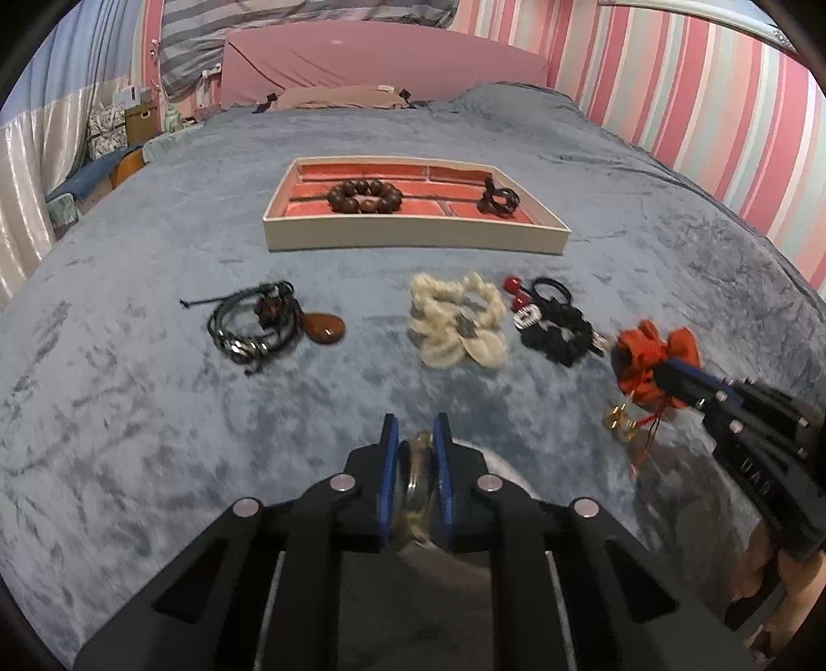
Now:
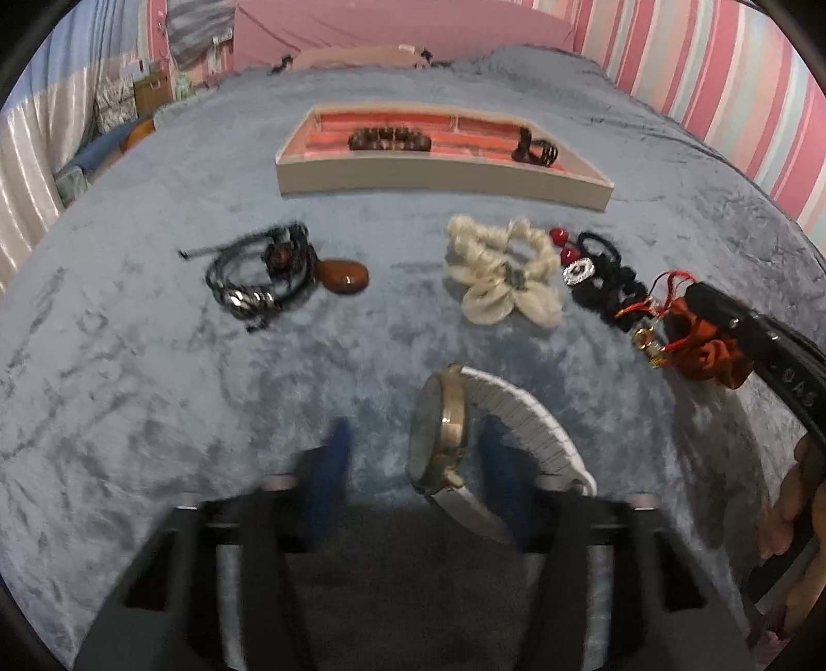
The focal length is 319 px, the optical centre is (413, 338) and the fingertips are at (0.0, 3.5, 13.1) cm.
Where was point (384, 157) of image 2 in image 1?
[358, 216]
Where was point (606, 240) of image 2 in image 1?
[560, 282]
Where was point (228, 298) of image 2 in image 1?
[228, 346]
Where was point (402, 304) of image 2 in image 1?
[372, 352]
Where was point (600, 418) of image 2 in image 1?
[541, 441]
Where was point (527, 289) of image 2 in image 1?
[477, 337]
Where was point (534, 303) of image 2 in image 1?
[482, 348]
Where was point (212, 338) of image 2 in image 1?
[215, 379]
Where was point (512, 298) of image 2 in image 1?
[463, 345]
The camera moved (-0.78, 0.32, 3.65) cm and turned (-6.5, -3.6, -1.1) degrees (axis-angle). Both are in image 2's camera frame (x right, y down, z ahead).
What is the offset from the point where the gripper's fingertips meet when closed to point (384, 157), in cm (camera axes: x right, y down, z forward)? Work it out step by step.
Same point in image 1: (358, 216)
Lens distortion: too large to triangulate
Depth by eye ≈ 22.2 cm
Right of the camera ≈ -2.3 cm
Down from the camera ≈ -14.4 cm
Offset = (right, down, depth) - fingertips = (-2.3, -14.4, 22.2) - (0.0, 3.5, 13.1) = (-2.3, -17.9, 9.1) cm
Between the fingers? no
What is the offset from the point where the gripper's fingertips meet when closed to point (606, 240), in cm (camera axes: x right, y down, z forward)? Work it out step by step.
Same point in image 1: (560, 282)
Lens distortion: too large to triangulate
Depth by eye ≈ 23.8 cm
Right of the camera ≈ 17.3 cm
Down from the camera ≈ -8.8 cm
Offset = (right, down, depth) - fingertips = (17.3, -8.8, 23.8) - (0.0, 3.5, 13.1) = (17.3, -12.3, 10.7) cm
Between the fingers? no
